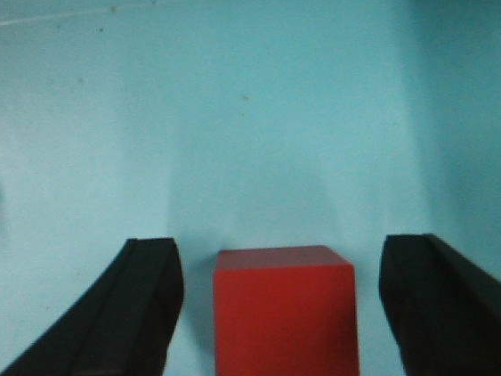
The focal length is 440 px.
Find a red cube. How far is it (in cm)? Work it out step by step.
Position in the image: (286, 300)
Edges: (215, 315), (355, 310)
Size in pixels = sqrt((355 - 215)^2 + (315 - 310)^2) = 140 px
True size: about 3.6 cm
Distance from the camera = focal length * true size / size in pixels = 440 * 3.6 / 140 = 11.3 cm
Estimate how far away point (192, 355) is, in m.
0.142
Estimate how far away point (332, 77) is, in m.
0.154
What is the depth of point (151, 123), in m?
0.150
